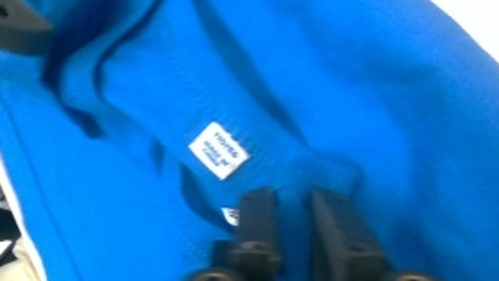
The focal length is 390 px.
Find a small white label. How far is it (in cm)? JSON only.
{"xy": [219, 151], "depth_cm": 12.8}
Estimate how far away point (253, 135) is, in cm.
12.3
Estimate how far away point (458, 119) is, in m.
0.091
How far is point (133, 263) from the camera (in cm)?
16.6
